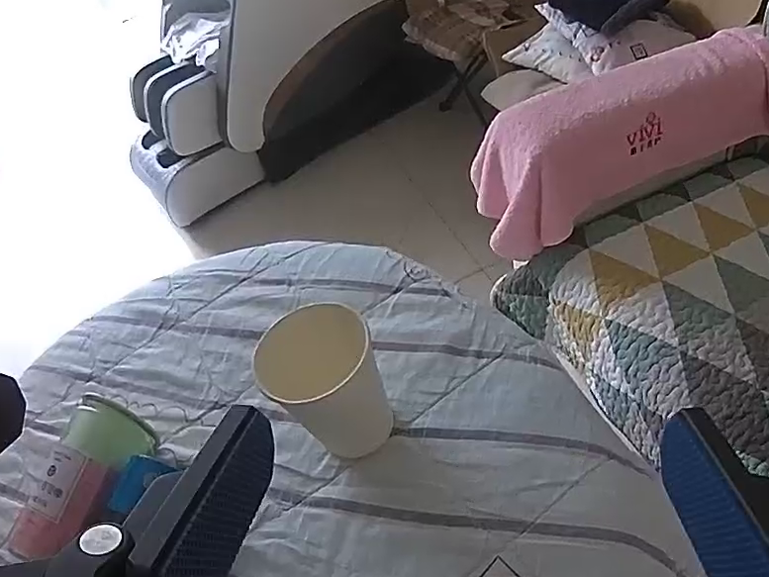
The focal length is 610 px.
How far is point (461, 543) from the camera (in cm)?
33.1
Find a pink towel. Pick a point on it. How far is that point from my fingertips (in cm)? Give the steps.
Where the fingertips would meet: pixel (469, 427), depth ≈ 12.9 cm
Pink towel: pixel (565, 149), depth ≈ 90.4 cm
Forward = object depth − fingertip depth = 90.4 − 12.9 = 77.5 cm
Right of the fingertips ≈ 15.2 cm
Down from the fingertips ≈ -20.2 cm
Straight-line distance = √(forward² + right² + down²) = √(77.5² + 15.2² + (-20.2)²) = 81.5 cm
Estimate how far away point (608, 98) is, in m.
0.939
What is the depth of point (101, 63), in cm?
252.4
